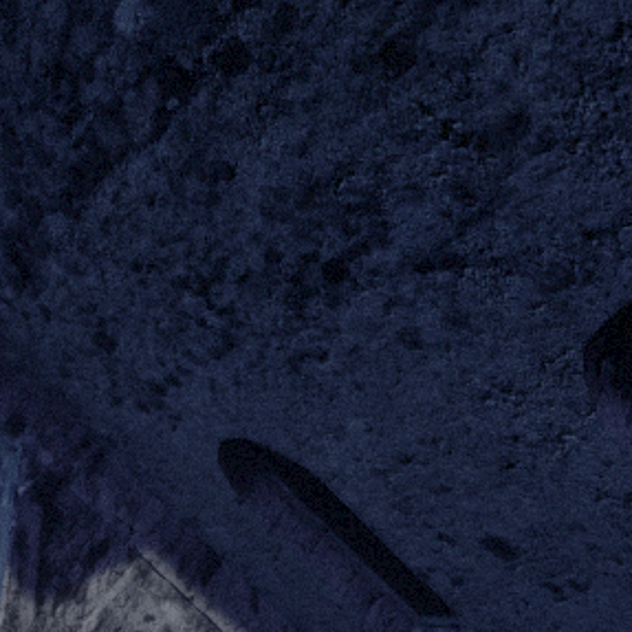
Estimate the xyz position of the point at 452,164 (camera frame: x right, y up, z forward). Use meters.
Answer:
(0.46, 0.52, 2.29)

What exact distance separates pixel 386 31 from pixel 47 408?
442 cm

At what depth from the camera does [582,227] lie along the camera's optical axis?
86.8 inches

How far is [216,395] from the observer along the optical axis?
422 cm

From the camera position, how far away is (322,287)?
121 inches

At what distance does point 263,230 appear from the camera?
3022 mm

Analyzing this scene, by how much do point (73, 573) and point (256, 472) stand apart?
1540 mm

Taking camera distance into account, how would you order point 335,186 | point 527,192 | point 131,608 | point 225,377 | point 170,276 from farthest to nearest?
point 131,608 → point 225,377 → point 170,276 → point 335,186 → point 527,192

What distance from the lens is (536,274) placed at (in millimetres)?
2428

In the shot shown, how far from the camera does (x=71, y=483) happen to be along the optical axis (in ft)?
18.2

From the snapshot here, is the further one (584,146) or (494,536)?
(494,536)

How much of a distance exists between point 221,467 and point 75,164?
7.58ft

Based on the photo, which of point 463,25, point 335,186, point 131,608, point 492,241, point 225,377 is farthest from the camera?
point 131,608

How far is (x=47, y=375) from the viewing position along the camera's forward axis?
5.34 metres

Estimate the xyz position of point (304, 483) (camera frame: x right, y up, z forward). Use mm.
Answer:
(-54, -1062, 4849)

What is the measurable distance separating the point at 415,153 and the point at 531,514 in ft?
6.37

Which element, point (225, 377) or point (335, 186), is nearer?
point (335, 186)

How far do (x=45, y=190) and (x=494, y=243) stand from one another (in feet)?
7.98

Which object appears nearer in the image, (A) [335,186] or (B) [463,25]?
(B) [463,25]

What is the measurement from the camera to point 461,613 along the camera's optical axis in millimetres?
4460

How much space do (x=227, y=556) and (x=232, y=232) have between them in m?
3.53

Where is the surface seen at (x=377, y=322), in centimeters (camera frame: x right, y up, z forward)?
(27, -1, 304)

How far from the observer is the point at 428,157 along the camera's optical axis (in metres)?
2.32
